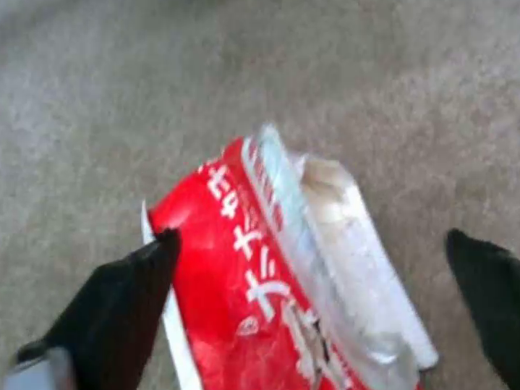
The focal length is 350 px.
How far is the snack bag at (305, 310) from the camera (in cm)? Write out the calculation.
Physical size ≈ 10.4 cm
Opposite edges: (170, 345), (402, 285)
Size in pixels = √((402 - 170)² + (345 - 285)²) = 240 px
Depth = focal length · physical size / size in pixels = 350 · 10.4 / 240 = 15.2 cm
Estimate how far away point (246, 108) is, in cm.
21.4
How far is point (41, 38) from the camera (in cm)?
29.7
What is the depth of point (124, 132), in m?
0.230
